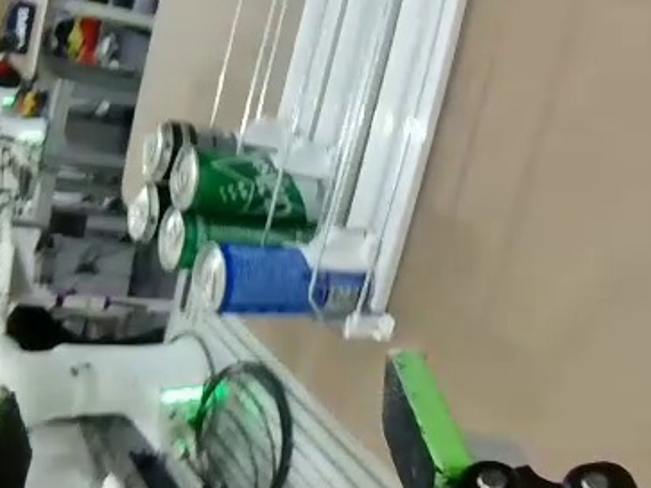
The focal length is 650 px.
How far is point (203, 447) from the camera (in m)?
1.012
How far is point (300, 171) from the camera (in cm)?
54.9
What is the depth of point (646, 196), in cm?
32.1
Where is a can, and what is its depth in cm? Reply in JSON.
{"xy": [239, 278], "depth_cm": 44.9}
